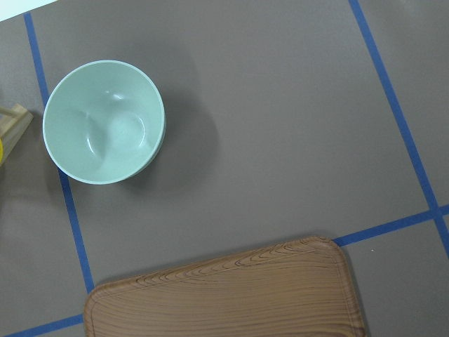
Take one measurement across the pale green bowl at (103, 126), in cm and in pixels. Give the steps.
True size ≈ 13.3 cm
Edge pixels: (104, 60), (104, 183)
Size in pixels = 183 − 60 = 123 px
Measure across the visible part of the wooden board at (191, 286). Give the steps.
True size ≈ 28.1 cm
Edge pixels: (98, 286), (352, 286)
Size in pixels = 352 − 98 = 254 px
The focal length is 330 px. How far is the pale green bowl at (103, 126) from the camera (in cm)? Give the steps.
Distance from the camera = focal length × true size ÷ size in pixels = 330 × 13.3 ÷ 123 = 35.7 cm
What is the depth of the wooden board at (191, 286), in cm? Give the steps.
Distance from the camera = focal length × true size ÷ size in pixels = 330 × 28.1 ÷ 254 = 36.5 cm
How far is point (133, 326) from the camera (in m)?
0.360
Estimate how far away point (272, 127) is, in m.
0.386
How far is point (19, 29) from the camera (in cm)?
43.6
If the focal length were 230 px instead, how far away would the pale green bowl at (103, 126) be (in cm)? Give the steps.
Distance from the camera = focal length × true size ÷ size in pixels = 230 × 13.3 ÷ 123 = 24.9 cm
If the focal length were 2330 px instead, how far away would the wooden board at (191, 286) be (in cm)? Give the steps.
Distance from the camera = focal length × true size ÷ size in pixels = 2330 × 28.1 ÷ 254 = 257.8 cm
